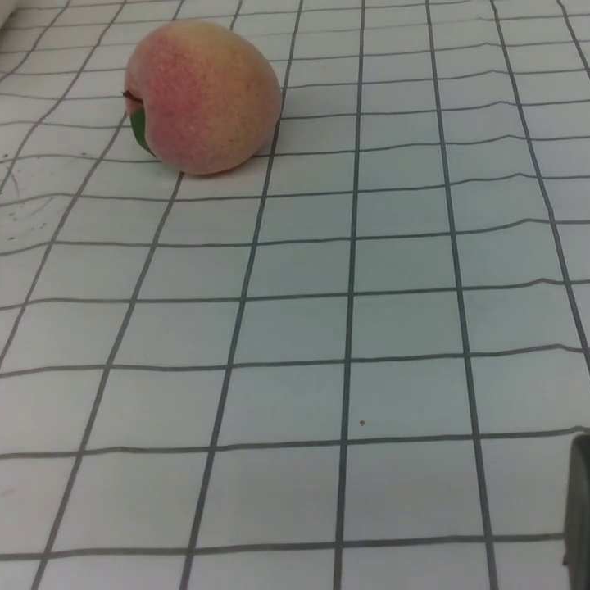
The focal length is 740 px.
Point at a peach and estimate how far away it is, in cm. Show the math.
Position in the image: (202, 88)
Edge pixels: (159, 159), (240, 37)
Apparent size = sqrt((240 - 159)**2 + (159 - 37)**2) = 146 px
Real size ~ 7.4 cm
Depth = focal length * real size / apparent size = 740 * 7.4 / 146 = 37.5 cm
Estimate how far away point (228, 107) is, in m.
0.367
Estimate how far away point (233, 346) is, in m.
0.309
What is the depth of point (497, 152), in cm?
40.5
